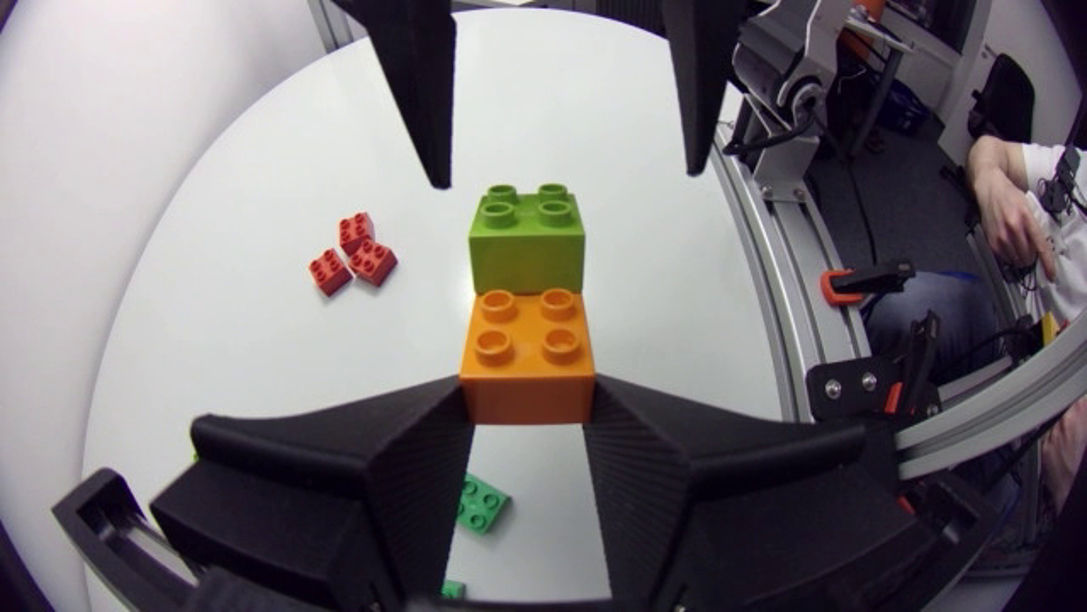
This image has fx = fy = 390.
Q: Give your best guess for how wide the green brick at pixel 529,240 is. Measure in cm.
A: Around 3.1 cm across.
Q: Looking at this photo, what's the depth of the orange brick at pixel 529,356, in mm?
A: The orange brick at pixel 529,356 sits about 92 mm away.
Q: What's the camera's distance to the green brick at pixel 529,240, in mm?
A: About 103 mm from the camera.
